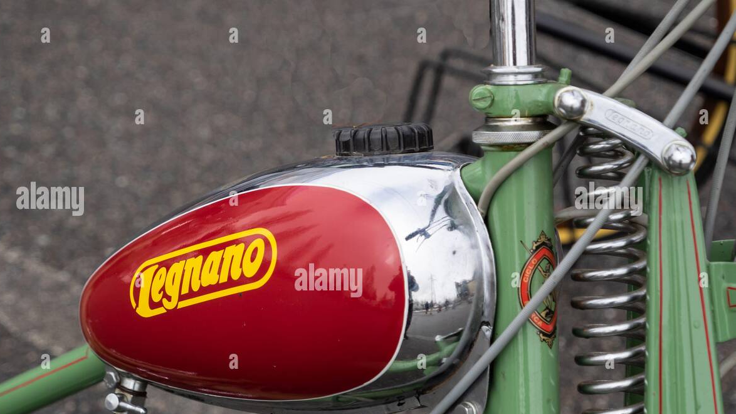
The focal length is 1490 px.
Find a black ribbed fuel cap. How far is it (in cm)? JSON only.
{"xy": [383, 138], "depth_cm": 91.9}
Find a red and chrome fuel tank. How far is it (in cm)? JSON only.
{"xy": [304, 290], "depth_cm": 87.7}
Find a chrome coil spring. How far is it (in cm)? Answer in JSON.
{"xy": [627, 327], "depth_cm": 89.5}
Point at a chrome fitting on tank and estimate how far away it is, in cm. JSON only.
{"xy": [125, 402], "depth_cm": 101.0}
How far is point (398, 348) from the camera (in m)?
0.87
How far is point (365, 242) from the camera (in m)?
0.86
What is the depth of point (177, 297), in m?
0.92
